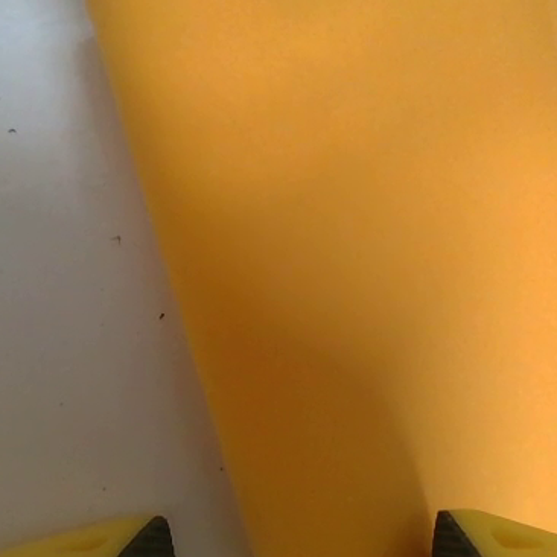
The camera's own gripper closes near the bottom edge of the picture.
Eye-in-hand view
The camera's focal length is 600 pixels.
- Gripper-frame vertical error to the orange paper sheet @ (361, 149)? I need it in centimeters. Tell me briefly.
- You'd move 5.3 centimeters up.
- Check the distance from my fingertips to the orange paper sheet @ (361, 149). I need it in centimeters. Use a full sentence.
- The orange paper sheet @ (361, 149) lies roughly 6.3 centimeters from the fingertips.
